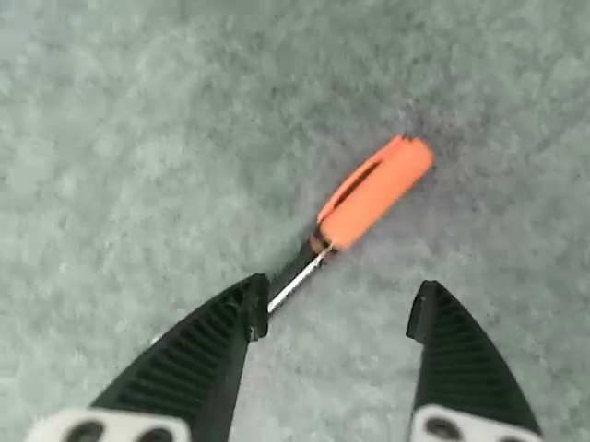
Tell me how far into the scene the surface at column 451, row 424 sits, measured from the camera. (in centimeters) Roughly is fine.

That's 7 cm.

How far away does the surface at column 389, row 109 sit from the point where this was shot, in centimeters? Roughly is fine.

The camera is 14 cm from the surface at column 389, row 109.

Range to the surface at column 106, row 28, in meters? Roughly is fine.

Roughly 0.14 m.

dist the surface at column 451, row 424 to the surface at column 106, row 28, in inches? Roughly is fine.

Looks like 6 in.

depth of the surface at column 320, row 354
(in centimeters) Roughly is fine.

16 cm, roughly.

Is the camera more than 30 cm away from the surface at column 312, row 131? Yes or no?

No.

